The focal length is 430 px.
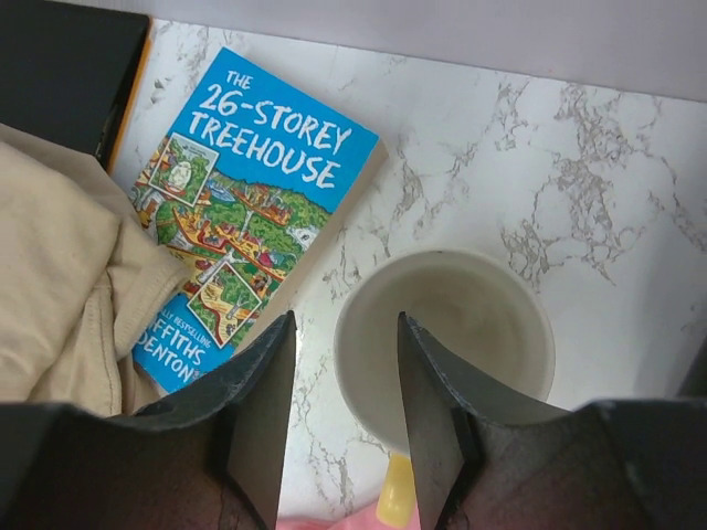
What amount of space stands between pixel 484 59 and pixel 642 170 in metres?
0.11

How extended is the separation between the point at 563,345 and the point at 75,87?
0.37 metres

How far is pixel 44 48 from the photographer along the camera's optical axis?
12.66 inches

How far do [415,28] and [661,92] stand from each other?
14.3 cm

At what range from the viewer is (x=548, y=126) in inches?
10.06

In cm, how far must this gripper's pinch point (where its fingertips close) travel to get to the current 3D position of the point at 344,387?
2.8

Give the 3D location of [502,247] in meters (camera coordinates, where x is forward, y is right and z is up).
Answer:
(0.256, 0.089, 0.011)

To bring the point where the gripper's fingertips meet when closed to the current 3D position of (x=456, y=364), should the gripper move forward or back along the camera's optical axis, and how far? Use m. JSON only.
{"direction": "back", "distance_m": 0.050}

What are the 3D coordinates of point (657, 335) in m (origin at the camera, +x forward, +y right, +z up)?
(0.235, 0.168, -0.038)

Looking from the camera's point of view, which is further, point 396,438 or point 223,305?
point 223,305

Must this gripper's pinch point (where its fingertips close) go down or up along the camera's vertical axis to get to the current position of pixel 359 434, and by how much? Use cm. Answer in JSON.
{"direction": "down", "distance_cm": 8.2}

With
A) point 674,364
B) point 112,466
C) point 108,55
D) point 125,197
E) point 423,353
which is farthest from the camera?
point 108,55

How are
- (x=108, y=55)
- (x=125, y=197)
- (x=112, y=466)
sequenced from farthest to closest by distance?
(x=108, y=55)
(x=125, y=197)
(x=112, y=466)

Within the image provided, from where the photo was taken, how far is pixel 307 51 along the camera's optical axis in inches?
11.47

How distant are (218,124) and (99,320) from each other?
14.0cm

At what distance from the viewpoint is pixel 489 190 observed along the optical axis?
0.851 ft

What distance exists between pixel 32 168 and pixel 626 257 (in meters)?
0.34

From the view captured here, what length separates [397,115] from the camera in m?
0.28

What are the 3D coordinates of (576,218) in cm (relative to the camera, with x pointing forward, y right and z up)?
(24.8, 13.0, 2.8)

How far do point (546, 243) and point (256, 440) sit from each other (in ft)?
0.71

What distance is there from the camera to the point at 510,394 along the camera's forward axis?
8.3 centimetres

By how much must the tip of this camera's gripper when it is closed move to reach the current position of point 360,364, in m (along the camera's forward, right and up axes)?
(0.021, 0.006, -0.018)

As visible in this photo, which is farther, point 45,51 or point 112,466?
point 45,51

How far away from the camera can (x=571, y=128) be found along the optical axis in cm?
25.3

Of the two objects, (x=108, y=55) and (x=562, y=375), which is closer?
(x=562, y=375)

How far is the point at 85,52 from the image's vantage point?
314mm

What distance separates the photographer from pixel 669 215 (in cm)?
23.8
